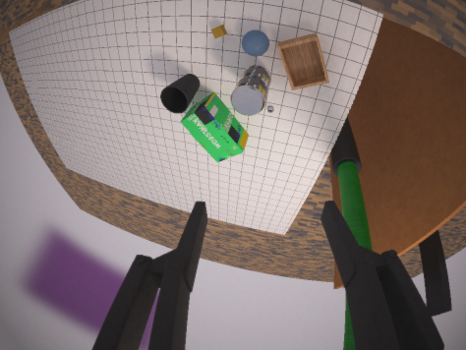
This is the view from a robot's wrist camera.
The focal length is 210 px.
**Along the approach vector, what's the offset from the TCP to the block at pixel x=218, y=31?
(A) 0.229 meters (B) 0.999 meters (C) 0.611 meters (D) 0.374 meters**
(D)

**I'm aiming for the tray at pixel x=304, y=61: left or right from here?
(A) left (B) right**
(B)

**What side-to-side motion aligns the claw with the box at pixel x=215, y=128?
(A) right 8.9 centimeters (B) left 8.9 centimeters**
(B)

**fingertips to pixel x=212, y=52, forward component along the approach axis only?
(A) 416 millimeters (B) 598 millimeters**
(A)

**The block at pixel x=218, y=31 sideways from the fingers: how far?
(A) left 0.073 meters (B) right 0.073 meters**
(A)

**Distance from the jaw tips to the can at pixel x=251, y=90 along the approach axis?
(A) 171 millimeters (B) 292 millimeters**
(B)

